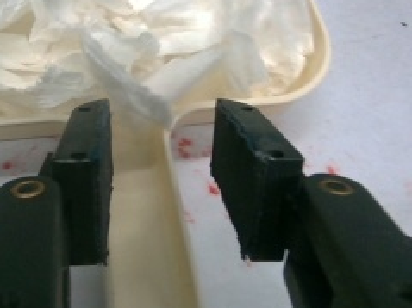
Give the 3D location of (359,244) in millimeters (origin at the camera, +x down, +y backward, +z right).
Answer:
(14, -61, 23)

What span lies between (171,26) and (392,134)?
0.359 ft

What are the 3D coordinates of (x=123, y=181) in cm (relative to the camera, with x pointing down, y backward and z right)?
(1.0, -13.3, -3.0)

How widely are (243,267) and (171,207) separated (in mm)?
33

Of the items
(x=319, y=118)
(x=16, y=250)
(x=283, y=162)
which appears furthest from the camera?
(x=319, y=118)

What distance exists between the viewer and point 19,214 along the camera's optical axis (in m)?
0.061

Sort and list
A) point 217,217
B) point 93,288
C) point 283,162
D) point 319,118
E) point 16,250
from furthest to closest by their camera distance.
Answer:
1. point 319,118
2. point 217,217
3. point 93,288
4. point 283,162
5. point 16,250

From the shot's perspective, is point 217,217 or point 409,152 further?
point 409,152

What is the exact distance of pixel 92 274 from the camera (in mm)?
121

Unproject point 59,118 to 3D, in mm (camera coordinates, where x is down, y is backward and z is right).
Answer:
(-12, -114, -47)

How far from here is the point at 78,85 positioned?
4.43 inches

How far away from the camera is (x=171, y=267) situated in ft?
0.426

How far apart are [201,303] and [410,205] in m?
0.096

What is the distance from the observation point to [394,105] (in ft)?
0.604

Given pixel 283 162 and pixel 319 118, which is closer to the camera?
pixel 283 162

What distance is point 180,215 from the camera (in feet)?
0.443

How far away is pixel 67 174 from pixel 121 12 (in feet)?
0.240

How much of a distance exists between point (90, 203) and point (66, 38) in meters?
0.067

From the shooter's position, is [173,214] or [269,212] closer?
[269,212]

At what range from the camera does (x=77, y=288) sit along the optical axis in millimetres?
118

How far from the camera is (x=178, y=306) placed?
12.5 centimetres

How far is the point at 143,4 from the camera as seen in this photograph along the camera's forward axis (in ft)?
0.418
